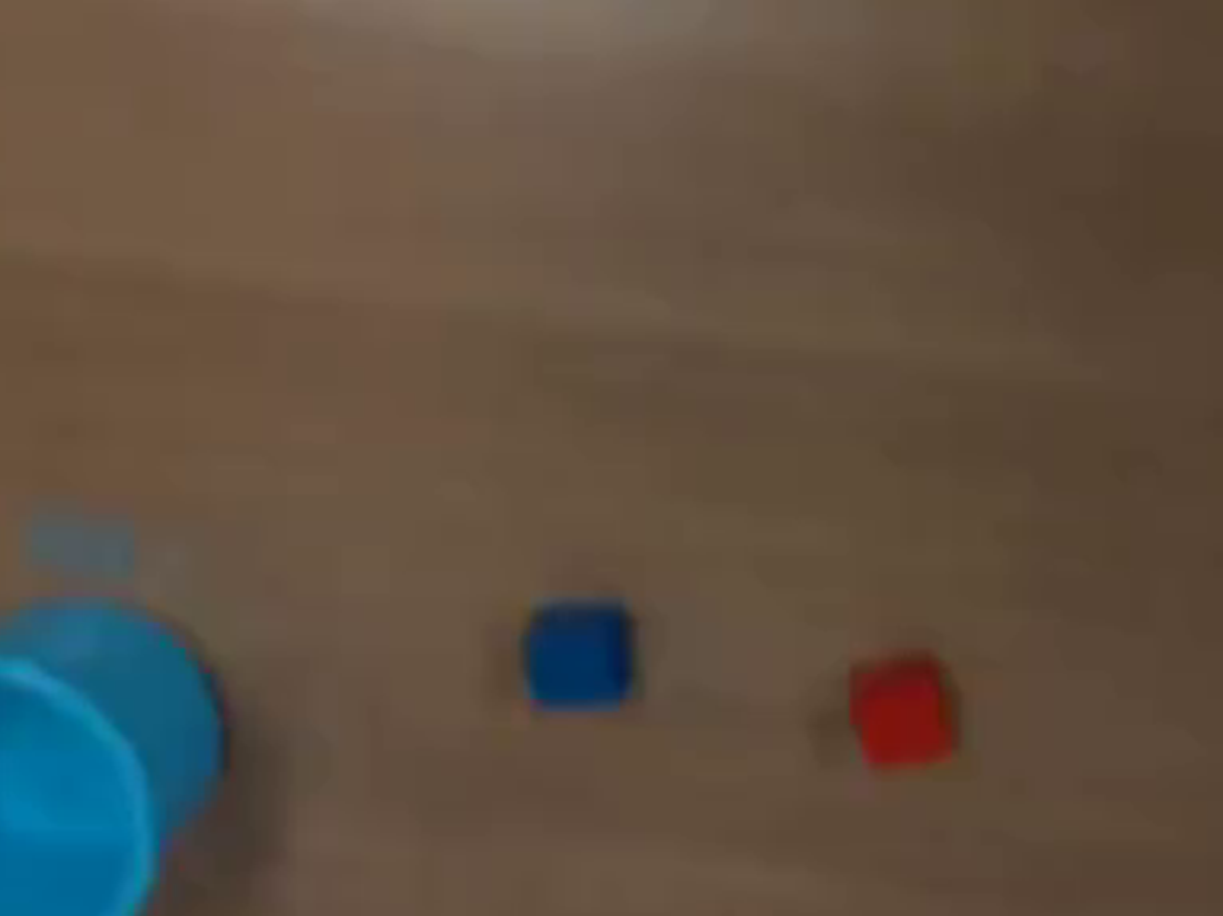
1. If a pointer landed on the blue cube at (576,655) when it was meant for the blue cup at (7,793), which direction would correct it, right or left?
Left
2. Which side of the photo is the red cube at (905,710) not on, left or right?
Left
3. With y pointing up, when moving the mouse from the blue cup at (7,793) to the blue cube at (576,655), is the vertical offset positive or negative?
Positive
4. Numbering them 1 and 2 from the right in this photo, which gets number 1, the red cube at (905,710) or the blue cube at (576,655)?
The red cube
